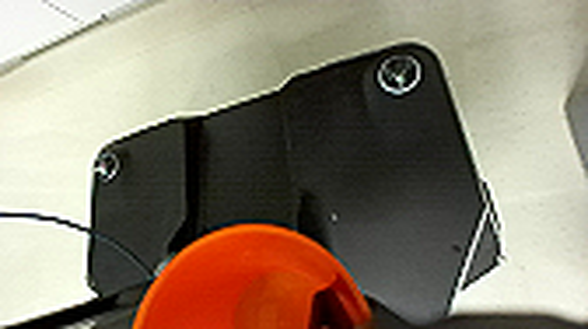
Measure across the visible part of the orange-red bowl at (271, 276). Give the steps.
True size ≈ 7.1 cm
Endpoints: (162, 276), (348, 276)
Apparent size = 348 - 162 = 186 px
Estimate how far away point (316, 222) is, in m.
0.427
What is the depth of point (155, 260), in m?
0.516
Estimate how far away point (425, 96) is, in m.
0.415
